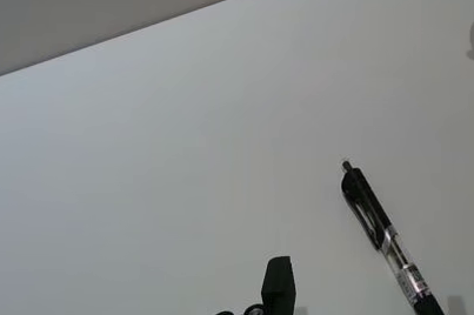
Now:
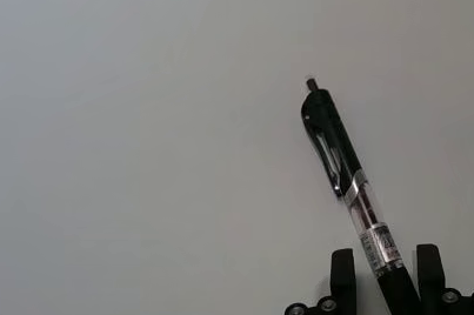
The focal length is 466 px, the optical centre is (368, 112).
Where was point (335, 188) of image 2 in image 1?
[374, 242]
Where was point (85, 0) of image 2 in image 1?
[179, 105]
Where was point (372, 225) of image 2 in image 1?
[404, 265]
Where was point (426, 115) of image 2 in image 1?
[443, 187]
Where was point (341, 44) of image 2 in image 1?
[375, 134]
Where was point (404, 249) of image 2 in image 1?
[432, 290]
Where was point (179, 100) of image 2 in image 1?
[255, 179]
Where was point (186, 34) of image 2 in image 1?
[257, 129]
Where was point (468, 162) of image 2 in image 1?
out of view
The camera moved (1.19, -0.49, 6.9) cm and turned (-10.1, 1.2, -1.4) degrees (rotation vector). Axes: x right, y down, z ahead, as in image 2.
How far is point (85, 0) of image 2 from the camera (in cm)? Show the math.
Match in image 1: (179, 105)
Lens distortion: small
Without the rotation = (179, 105) rotated by (10.1, -1.2, 1.4) degrees = (165, 16)
Shift in x = 165 - 85 = 80 px
Pixels from centre = 165 - 368 = -203 px
Depth = (focal length × move right - pixels from centre × move ahead) / shift = (466 × 1.19 - (-203) × 6.9) / 80 = (554.54 - (-1400.7)) / 80 = 1955.24 / 80 = 24.4 cm
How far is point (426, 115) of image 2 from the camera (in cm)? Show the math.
Match in image 1: (443, 187)
Lens distortion: small
Without the rotation = (443, 187) rotated by (10.1, -1.2, 1.4) degrees = (431, 106)
Shift in y = 106 - 115 = -9 px, too small to triangulate
Estimated depth ≈ 21.1 cm
